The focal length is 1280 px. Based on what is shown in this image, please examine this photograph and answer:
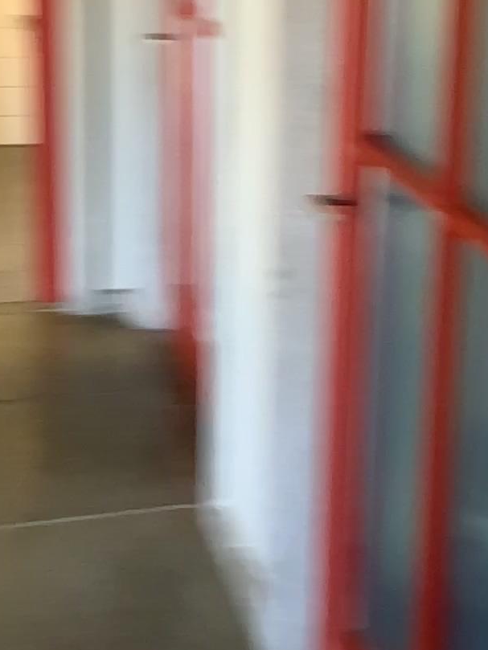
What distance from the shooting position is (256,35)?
2232 millimetres

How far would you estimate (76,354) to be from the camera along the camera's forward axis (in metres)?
4.00

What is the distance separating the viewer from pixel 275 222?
89.5 inches

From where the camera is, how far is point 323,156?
2.10 metres

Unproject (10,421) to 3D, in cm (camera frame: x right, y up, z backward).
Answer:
(-63, -26, -356)

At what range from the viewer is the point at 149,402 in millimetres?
3687

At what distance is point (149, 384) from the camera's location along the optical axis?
3802 mm

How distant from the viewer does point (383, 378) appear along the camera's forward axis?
214cm

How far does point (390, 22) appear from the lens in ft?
7.04

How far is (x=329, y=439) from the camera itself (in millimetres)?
2156

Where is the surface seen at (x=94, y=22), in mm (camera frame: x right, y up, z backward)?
(-483, 966, -4043)

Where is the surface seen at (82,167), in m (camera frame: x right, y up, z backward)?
(-0.53, 0.52, -4.20)
